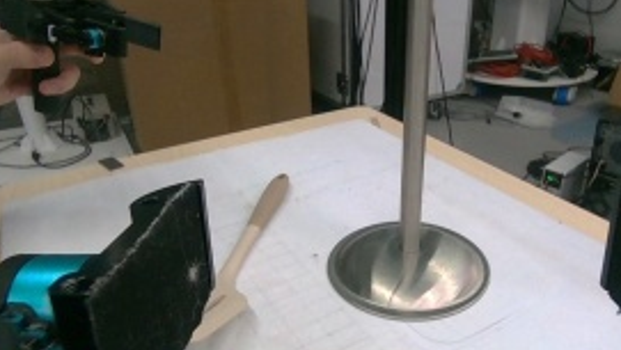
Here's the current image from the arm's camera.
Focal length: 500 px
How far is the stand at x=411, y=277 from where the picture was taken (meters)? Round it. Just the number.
0.4
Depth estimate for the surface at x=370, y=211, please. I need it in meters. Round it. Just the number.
0.5
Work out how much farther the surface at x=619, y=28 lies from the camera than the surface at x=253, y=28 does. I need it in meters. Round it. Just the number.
1.1
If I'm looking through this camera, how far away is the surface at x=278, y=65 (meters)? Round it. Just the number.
2.2
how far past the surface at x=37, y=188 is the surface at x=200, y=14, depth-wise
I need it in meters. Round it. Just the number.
1.4
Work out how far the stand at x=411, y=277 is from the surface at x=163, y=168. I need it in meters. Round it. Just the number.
0.4
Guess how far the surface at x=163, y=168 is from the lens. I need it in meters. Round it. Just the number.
0.7
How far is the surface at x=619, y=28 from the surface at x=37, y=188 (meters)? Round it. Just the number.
3.7
